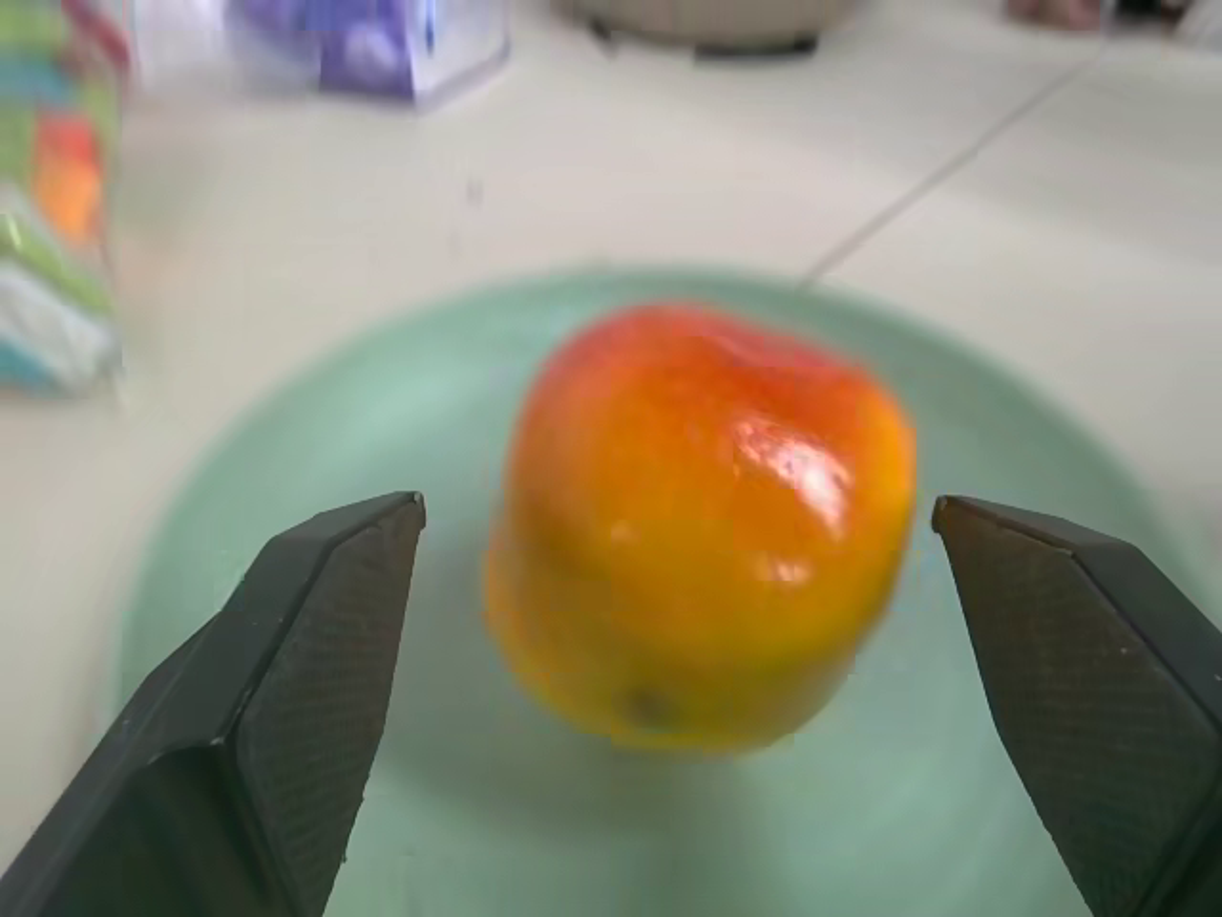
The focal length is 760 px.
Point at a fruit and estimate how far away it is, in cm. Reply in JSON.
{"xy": [695, 526], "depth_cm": 9.0}
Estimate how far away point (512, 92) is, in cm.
36.9
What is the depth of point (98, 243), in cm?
22.5
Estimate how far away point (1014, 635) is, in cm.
8.5
